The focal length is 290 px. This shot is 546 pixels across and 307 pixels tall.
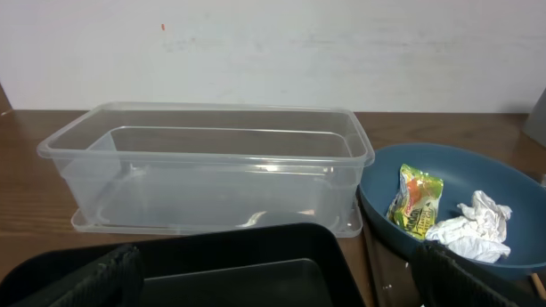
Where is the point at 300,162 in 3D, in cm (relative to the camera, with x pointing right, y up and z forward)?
(2.5, -0.8, 26.2)

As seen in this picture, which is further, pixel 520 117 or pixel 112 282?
pixel 520 117

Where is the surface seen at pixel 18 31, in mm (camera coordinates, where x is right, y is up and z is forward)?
(-456, 218, 519)

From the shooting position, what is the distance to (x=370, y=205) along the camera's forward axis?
0.941ft

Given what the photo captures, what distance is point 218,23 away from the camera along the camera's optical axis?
1.684 ft

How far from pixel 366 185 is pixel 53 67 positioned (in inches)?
23.83

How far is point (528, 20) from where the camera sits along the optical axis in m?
0.510

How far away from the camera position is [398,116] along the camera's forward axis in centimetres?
59.0

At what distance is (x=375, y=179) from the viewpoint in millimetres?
358

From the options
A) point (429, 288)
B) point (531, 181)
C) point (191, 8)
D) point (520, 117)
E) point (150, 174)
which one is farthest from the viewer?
point (520, 117)

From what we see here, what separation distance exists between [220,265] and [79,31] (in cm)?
50.3

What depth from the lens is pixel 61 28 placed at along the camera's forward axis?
517 mm

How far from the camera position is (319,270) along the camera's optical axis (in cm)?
27.9

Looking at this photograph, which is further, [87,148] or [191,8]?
[191,8]

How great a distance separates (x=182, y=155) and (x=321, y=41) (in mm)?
377

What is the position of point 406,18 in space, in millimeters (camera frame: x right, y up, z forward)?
(236, 239, 508)

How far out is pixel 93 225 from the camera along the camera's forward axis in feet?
1.068

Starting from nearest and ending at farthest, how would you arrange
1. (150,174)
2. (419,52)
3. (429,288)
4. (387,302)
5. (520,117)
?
(429,288) → (387,302) → (150,174) → (419,52) → (520,117)

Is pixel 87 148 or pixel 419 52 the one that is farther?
pixel 419 52

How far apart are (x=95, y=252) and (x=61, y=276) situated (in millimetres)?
40

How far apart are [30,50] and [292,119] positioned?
52.4cm

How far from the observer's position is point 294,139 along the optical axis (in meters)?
0.379

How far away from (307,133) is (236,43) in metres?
0.261
